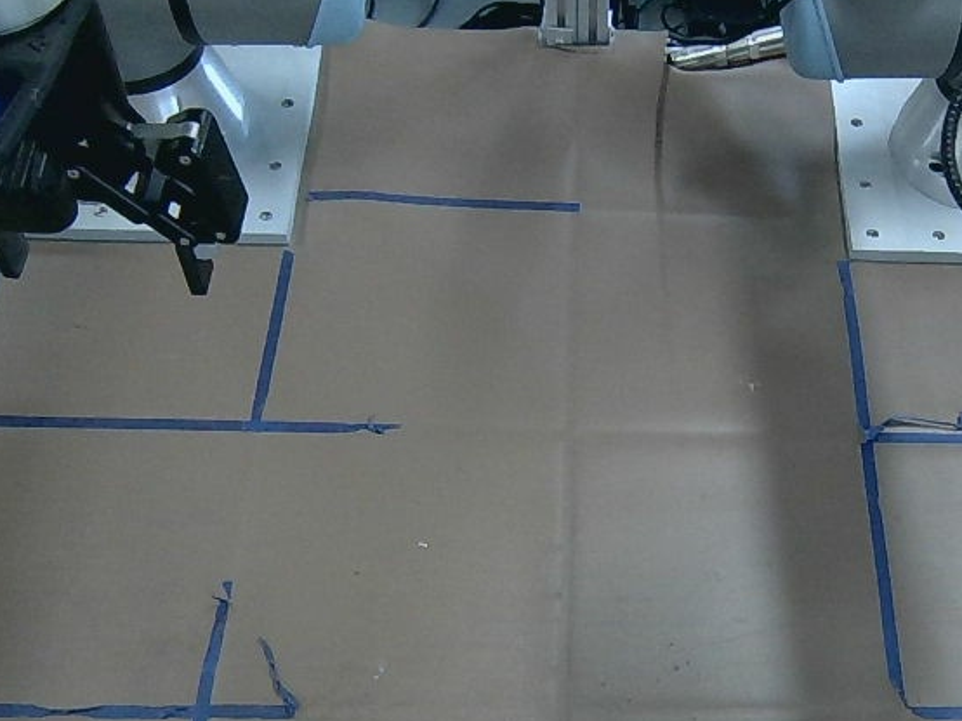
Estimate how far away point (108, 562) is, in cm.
89.6
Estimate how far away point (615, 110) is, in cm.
114.7
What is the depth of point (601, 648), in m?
0.88
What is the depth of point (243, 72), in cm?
113.3
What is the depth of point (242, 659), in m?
0.86
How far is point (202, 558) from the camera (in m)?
0.90
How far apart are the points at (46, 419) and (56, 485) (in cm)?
6.3
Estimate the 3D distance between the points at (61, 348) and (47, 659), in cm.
27.9
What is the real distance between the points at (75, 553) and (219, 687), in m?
0.16
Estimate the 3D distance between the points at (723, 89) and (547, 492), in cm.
45.8
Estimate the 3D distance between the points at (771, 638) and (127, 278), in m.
0.63
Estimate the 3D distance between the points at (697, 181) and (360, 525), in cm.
45.0
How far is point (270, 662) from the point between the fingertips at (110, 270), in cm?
33.6
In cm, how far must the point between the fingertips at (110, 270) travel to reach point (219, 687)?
34.0
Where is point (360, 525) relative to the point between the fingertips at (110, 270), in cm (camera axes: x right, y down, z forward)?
4.9, 12.8, 31.3
